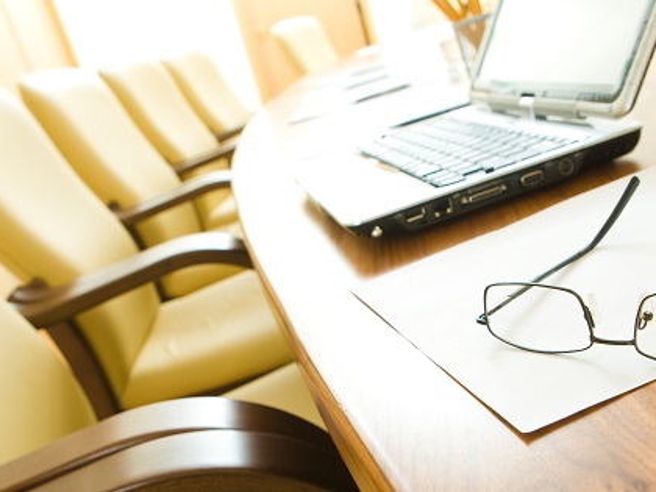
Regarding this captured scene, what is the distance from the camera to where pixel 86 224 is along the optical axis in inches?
49.9

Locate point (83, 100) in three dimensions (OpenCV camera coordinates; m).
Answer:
(-0.61, -0.36, 1.68)

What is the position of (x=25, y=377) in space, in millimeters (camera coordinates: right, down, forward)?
(-377, 164, 842)

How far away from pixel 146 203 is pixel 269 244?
92 cm

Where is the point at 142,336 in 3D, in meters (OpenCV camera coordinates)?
(-0.34, 0.17, 1.25)

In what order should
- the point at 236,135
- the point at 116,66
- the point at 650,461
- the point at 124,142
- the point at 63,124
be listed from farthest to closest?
the point at 236,135 → the point at 116,66 → the point at 124,142 → the point at 63,124 → the point at 650,461

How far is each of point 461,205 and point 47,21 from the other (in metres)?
3.87

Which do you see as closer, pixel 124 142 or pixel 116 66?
pixel 124 142

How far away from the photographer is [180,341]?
1205 mm

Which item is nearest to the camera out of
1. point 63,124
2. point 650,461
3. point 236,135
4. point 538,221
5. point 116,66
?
point 650,461

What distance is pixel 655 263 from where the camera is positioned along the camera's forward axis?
1.46 ft

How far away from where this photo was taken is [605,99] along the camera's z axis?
0.69 m

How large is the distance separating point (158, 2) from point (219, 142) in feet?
5.61

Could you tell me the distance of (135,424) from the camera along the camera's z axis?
603 mm

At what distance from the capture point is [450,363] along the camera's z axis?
1.33 ft

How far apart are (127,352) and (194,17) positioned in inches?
134

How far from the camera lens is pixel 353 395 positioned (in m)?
0.41

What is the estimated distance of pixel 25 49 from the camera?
3.43 meters

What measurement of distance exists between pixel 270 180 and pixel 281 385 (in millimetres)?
310

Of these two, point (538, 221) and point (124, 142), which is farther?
point (124, 142)

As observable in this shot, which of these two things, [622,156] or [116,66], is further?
[116,66]

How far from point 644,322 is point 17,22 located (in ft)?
12.2

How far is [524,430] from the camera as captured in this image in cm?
33
